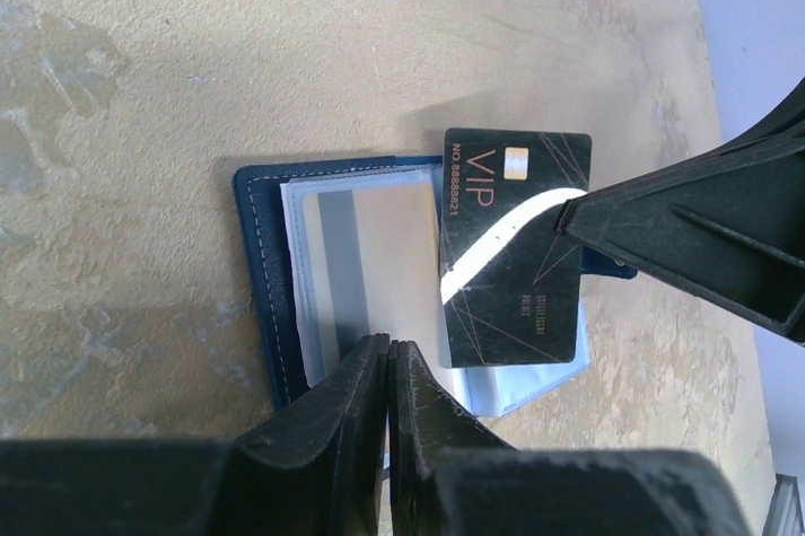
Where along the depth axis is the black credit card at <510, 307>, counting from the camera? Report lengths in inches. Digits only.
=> 7.0
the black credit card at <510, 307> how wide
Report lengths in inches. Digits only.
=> 2.1
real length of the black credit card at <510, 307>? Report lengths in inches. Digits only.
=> 3.3
